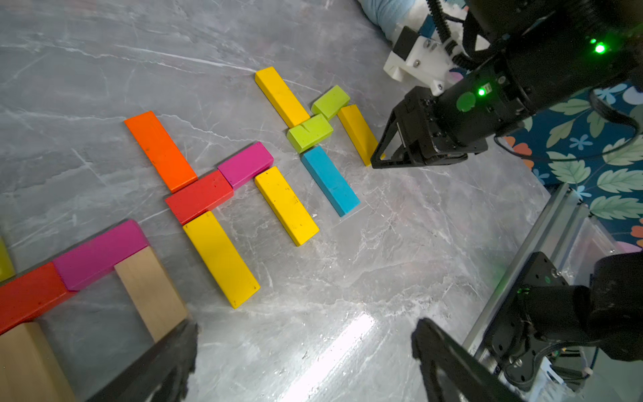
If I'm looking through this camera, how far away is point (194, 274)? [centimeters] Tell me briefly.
The depth of point (194, 274) is 22 centimeters.
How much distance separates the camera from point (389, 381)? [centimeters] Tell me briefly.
The depth of point (389, 381) is 24 centimeters.
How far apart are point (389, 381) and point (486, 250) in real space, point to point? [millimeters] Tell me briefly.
Straight-line distance, point (389, 381) to point (486, 250): 241 millimeters.
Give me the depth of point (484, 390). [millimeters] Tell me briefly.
Point (484, 390) has a depth from the camera of 61 millimeters.
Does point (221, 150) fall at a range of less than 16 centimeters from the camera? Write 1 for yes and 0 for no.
0
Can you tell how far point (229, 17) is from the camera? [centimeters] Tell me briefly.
Point (229, 17) has a depth from the camera of 35 centimeters.
